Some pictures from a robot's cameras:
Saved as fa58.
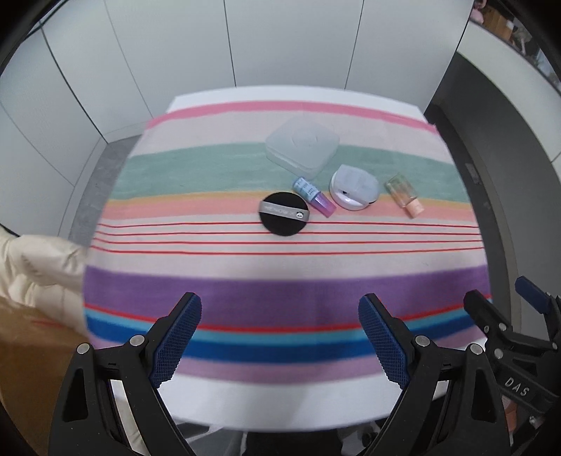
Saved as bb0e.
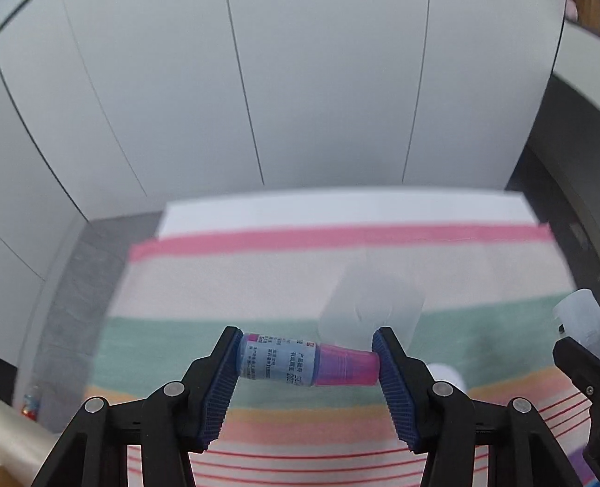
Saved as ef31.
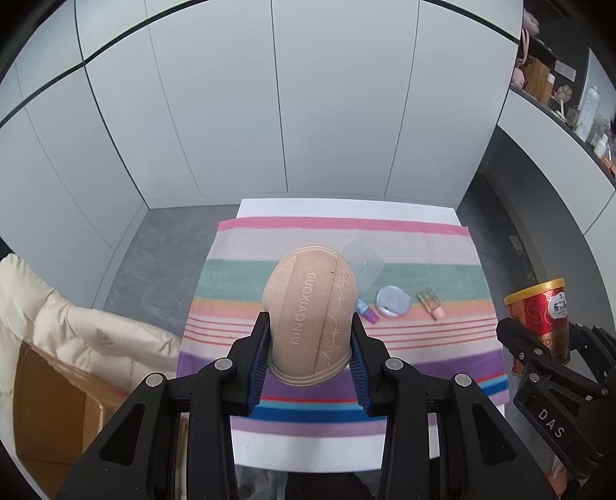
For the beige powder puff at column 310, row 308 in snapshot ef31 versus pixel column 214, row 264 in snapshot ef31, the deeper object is pixel column 214, row 264 in snapshot ef31.
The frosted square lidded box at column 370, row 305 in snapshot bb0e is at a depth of 23.8 cm.
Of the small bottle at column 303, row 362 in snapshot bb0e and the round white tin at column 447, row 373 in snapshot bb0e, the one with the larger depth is the round white tin.
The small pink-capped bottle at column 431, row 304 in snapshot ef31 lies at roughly 37.9 cm from the camera.
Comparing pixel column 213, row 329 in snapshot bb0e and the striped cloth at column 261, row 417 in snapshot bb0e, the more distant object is pixel column 213, row 329 in snapshot bb0e.
